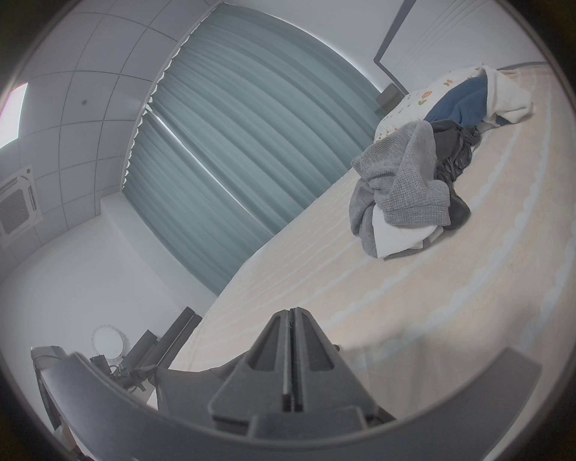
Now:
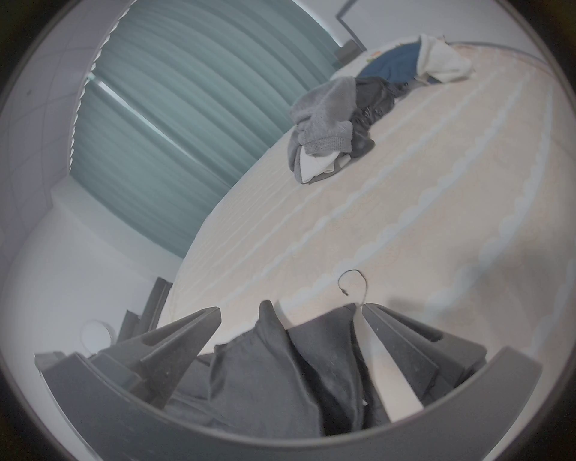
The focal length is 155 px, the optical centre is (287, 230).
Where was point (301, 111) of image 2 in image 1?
[375, 164]
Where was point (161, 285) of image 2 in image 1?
[188, 315]
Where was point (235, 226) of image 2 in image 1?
[279, 289]
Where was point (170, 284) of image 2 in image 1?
[198, 317]
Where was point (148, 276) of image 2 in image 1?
[177, 303]
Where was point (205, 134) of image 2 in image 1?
[254, 180]
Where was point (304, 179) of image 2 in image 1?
[380, 254]
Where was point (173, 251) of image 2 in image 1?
[208, 285]
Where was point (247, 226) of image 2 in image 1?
[294, 295]
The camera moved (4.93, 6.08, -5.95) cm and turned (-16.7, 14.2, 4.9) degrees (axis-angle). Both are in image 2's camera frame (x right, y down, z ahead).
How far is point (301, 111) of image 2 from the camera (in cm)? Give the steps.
In image 1: (375, 164)
Lens distortion: too large to triangulate
Estimated depth ~ 26.9 cm
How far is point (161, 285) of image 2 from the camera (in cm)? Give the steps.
In image 1: (188, 315)
Lens distortion: too large to triangulate
Estimated depth ~ 177.6 cm
